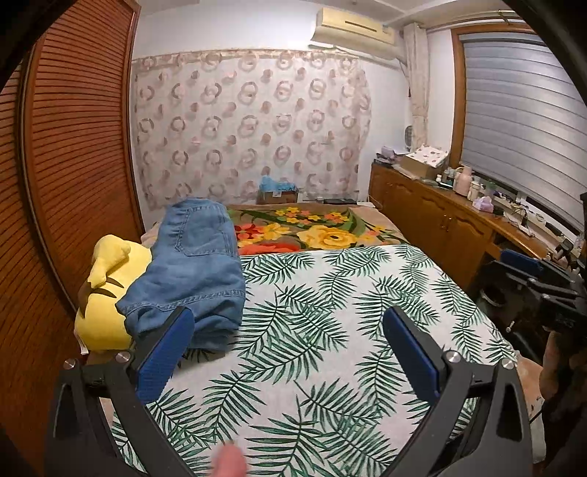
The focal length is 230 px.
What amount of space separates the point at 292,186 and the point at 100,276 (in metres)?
1.744

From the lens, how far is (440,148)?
1598 mm

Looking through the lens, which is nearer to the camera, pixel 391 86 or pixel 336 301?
pixel 336 301

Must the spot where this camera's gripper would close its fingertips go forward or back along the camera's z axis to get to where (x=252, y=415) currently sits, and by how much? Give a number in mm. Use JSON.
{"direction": "forward", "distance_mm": 78}

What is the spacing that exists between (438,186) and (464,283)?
31.37 inches

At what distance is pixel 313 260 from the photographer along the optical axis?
19.27 inches

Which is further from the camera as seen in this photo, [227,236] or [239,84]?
[239,84]

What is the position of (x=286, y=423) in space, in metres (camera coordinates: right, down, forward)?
(-0.003, 0.203, 0.201)

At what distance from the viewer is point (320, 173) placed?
81.20 inches

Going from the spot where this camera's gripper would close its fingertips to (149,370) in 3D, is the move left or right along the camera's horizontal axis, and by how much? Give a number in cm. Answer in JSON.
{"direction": "left", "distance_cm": 5.4}

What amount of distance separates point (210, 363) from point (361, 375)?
0.205m

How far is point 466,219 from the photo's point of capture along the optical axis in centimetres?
110.3

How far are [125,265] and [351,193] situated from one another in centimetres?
208.4

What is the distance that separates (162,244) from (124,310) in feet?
0.519

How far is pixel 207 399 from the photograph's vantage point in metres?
0.218

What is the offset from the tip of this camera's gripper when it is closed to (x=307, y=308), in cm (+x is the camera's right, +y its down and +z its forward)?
(3.1, 7.0, 23.9)

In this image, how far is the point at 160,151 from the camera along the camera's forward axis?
167.4 centimetres

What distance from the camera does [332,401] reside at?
0.743 ft

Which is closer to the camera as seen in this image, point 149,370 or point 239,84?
point 149,370

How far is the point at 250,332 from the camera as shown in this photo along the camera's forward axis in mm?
321

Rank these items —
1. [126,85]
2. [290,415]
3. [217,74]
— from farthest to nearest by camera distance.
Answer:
[217,74] > [126,85] > [290,415]

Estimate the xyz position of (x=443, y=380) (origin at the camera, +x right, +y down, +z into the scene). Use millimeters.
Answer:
(55, 48, 56)

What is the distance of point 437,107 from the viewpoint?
1.495m

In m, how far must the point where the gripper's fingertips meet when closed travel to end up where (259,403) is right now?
0.182

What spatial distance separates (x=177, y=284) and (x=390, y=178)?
2.021m

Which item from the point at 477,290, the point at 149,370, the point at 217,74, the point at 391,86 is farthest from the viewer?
the point at 391,86

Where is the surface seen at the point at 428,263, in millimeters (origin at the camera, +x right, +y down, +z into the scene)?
(356, 45, 499)
